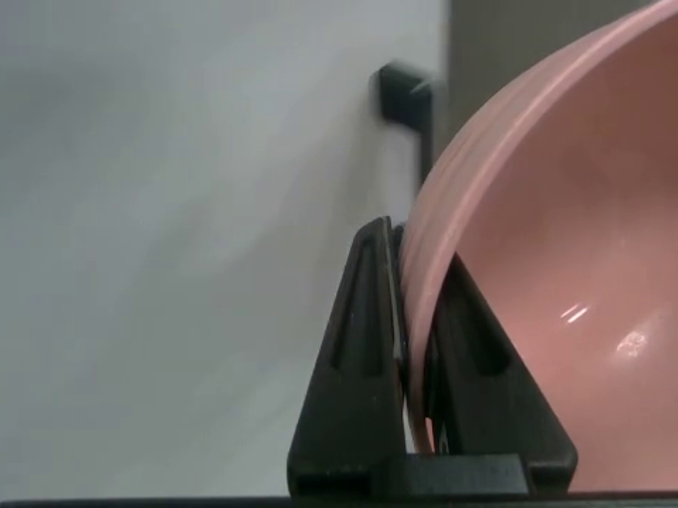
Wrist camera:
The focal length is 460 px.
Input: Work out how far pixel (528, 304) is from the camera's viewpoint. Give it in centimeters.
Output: 15.3 cm
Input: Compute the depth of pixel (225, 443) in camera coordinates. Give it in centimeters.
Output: 24.7 cm
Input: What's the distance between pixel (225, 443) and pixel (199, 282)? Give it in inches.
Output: 4.0 in
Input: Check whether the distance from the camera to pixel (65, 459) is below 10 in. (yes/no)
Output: yes
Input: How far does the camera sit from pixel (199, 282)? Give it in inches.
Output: 7.9 in
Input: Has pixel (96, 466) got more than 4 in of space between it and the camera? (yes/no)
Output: yes
